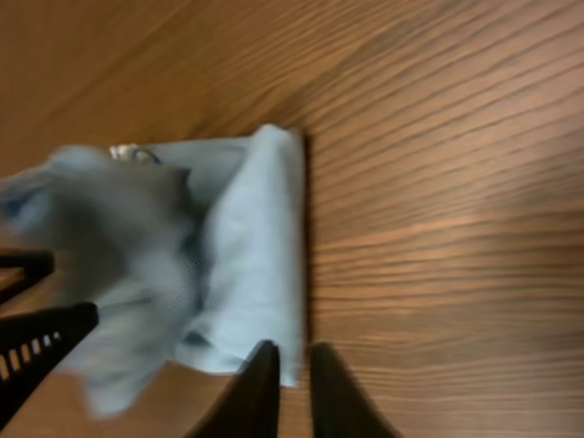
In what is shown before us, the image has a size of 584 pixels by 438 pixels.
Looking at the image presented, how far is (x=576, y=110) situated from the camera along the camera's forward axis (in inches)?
7.68

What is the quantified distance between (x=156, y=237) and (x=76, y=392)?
0.34 metres

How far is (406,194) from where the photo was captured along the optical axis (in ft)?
0.80

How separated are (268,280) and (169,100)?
0.18m

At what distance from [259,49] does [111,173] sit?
0.449ft

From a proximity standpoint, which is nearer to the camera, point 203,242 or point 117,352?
point 117,352

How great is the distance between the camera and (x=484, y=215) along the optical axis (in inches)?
8.78

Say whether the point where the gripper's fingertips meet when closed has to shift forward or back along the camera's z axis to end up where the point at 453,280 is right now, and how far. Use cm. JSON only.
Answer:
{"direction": "forward", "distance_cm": 14.2}

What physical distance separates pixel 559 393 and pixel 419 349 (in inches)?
3.01

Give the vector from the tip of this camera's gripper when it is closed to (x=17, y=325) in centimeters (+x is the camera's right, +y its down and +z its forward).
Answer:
(-12.4, 1.4, 8.3)

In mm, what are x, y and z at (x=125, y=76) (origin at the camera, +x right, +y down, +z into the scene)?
(-155, -133, 366)

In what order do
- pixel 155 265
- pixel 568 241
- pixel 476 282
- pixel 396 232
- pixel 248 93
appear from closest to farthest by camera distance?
pixel 568 241 < pixel 476 282 < pixel 396 232 < pixel 155 265 < pixel 248 93

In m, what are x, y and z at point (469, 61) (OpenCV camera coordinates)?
(0.098, -0.087, 0.217)

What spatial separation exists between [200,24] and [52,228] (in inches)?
7.46

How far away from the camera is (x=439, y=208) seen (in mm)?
236

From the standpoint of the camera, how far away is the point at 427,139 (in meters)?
0.23

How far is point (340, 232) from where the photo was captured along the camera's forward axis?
27.2cm

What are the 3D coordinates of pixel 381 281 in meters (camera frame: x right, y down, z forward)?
(0.059, 0.041, 0.260)

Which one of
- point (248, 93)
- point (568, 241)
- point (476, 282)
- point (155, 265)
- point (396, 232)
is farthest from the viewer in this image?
point (248, 93)

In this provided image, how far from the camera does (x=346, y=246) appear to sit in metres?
0.27

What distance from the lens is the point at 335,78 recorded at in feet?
0.85

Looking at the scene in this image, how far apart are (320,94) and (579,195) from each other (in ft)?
0.53

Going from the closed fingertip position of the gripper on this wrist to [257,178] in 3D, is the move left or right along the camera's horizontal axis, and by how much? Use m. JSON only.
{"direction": "left", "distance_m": 0.022}

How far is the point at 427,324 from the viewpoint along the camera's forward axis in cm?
24.8

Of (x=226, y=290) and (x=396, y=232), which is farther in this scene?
(x=226, y=290)

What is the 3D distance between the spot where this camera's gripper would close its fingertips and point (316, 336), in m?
0.20
